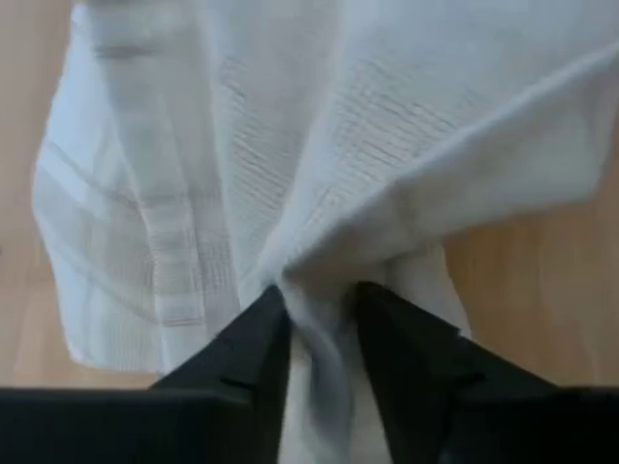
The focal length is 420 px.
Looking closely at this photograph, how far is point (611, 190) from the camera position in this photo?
0.13m

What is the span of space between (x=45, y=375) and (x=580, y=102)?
248 mm

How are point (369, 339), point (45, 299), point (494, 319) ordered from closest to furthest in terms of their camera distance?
1. point (369, 339)
2. point (494, 319)
3. point (45, 299)

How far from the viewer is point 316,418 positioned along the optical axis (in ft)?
0.37

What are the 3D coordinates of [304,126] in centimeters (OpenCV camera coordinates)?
(-0.1, -2.8, 11.4)

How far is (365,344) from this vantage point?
9.8 centimetres

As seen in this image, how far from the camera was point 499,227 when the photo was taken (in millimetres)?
143

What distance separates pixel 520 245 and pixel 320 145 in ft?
0.26

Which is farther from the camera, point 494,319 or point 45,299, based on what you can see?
point 45,299

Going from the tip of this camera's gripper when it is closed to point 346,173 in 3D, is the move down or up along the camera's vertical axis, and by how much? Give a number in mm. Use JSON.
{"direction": "up", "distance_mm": 34}

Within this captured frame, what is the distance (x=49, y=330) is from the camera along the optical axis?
20.9 cm

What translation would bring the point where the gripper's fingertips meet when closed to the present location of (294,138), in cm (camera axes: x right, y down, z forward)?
(-0.8, -4.6, 0.5)

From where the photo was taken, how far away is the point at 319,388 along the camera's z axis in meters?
0.11

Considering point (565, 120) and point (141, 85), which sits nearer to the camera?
point (565, 120)

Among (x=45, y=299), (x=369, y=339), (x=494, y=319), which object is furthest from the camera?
(x=45, y=299)

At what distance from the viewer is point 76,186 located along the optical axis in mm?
139

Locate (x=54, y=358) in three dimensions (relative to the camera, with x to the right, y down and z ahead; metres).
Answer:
(-0.130, 0.065, 0.204)

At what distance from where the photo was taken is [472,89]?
99 millimetres

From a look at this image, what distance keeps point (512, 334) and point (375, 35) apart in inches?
3.88

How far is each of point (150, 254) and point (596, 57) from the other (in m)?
0.14

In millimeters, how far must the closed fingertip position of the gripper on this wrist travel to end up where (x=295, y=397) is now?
25

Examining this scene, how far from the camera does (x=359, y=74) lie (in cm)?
10.1

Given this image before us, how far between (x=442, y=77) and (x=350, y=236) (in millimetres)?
43

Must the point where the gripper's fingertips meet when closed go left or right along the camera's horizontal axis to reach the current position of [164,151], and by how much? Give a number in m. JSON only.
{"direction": "left", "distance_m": 0.050}

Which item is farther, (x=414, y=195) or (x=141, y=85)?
(x=141, y=85)

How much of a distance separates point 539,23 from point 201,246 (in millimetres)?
108

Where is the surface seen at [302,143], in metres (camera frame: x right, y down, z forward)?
(-0.002, -0.024, 0.114)
